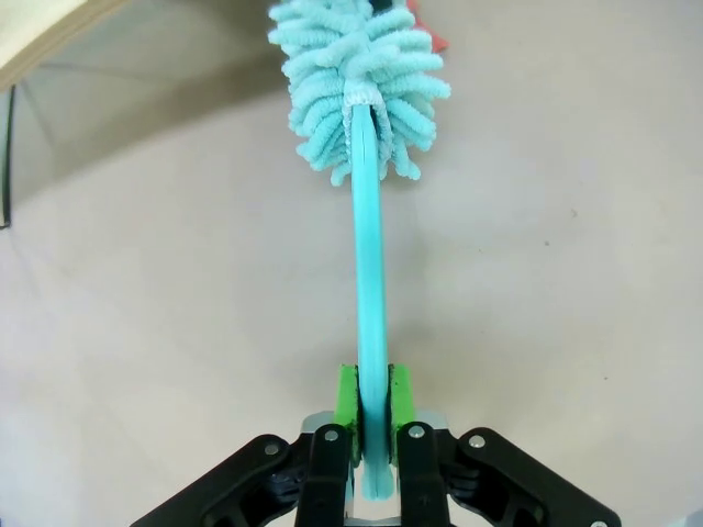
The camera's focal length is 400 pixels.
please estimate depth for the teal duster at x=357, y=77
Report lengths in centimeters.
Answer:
14.4cm, roughly.
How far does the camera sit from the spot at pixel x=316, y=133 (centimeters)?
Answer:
About 15.6cm.
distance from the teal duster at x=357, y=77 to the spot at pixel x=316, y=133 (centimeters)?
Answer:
About 2.9cm apart.
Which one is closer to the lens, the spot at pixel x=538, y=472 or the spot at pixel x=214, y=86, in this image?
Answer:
the spot at pixel x=538, y=472
